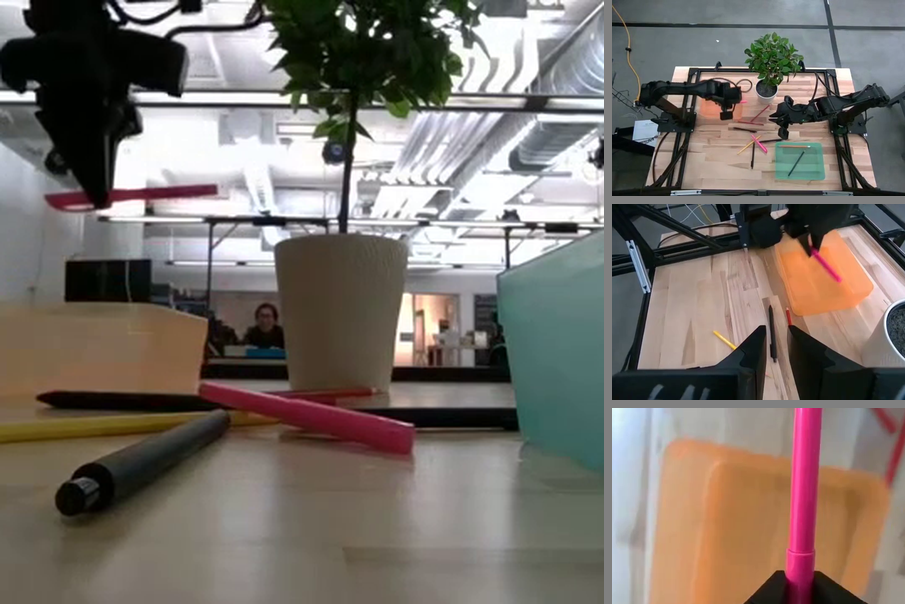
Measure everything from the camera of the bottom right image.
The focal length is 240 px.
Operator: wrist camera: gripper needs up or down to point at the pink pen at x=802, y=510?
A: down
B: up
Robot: B
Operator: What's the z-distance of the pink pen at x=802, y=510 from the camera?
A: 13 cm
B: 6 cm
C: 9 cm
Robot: C
